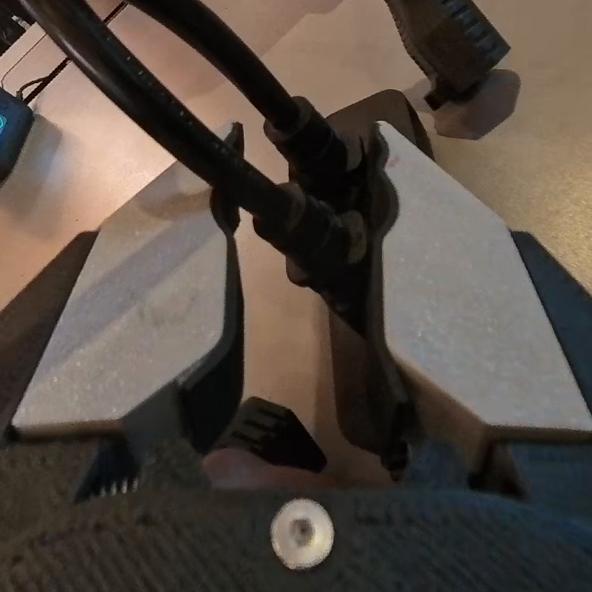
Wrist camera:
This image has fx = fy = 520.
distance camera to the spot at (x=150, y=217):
3.8in
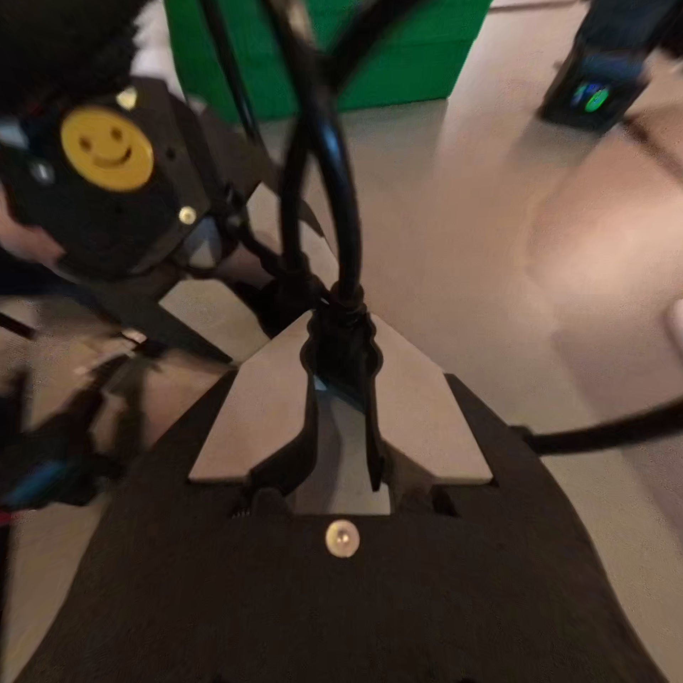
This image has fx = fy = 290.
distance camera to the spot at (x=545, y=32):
16.2in
